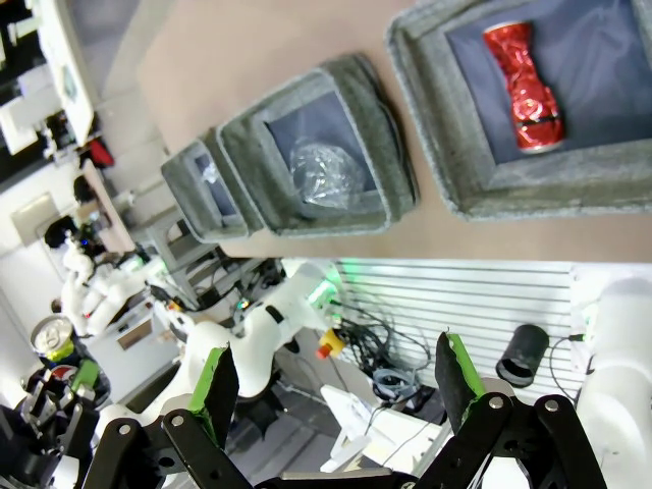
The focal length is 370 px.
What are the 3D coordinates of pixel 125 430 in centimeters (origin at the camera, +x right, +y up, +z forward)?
(-5.7, -5.0, 8.8)

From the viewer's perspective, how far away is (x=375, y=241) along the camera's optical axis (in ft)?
1.99

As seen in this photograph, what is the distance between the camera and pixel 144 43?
95.85 inches

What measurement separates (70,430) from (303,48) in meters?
0.55

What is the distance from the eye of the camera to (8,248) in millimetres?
4090

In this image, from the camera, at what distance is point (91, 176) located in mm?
1955

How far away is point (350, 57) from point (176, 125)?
0.60 meters

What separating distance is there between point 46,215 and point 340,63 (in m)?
5.94

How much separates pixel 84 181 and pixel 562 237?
8.553 ft

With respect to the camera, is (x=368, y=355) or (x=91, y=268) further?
(x=91, y=268)

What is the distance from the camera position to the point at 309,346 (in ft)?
10.99

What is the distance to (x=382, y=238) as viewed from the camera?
0.59 metres

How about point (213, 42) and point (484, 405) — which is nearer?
point (484, 405)

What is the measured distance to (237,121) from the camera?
0.59 meters

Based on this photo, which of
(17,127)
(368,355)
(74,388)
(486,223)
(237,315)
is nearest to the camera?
(74,388)

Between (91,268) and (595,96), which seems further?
(91,268)

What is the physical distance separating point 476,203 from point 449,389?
1.003ft

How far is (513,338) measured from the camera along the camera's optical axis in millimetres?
649

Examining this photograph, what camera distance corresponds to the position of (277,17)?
47.3 cm

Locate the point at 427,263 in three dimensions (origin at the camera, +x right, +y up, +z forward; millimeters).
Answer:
(211, -19, 749)

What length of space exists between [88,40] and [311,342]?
4.18 m

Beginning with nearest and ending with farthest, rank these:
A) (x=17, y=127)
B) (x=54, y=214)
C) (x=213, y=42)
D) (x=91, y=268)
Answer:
(x=213, y=42) → (x=91, y=268) → (x=17, y=127) → (x=54, y=214)

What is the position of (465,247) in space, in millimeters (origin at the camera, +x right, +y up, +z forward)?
(192, 10, 487)
